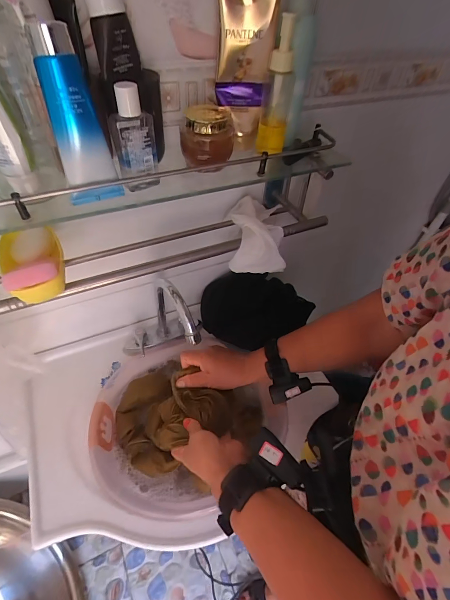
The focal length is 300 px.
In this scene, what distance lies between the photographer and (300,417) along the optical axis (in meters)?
0.626

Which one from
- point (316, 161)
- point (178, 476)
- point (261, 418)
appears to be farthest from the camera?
point (261, 418)

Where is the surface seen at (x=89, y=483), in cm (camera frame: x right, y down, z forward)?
(-23.8, 32.1, 53.0)

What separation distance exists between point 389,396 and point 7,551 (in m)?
1.157

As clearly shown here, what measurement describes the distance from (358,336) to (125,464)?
0.446 meters

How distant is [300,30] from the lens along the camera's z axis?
35.9cm

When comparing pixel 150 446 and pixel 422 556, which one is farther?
pixel 150 446

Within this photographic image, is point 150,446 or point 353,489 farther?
point 150,446

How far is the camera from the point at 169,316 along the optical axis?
2.430 ft

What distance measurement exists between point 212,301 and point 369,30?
53.2cm

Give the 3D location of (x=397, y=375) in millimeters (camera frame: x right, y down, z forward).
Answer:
(178, 78, 316)

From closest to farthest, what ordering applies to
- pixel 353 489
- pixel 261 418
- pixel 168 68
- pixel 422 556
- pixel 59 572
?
pixel 422 556 → pixel 353 489 → pixel 168 68 → pixel 261 418 → pixel 59 572

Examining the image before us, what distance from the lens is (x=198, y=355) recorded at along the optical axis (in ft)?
1.716

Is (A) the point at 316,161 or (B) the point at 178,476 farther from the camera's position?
(B) the point at 178,476

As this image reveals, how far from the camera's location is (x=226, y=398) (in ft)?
1.681

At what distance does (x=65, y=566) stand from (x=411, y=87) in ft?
4.833

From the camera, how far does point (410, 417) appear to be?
28.1 centimetres

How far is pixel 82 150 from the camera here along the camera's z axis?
0.323 metres

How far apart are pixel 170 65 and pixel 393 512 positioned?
564 millimetres

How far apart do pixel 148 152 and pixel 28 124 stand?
164mm

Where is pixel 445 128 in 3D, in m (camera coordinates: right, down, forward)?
(0.533, -0.415, 0.737)

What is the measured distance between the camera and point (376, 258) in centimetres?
100.2

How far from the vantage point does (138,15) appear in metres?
0.339
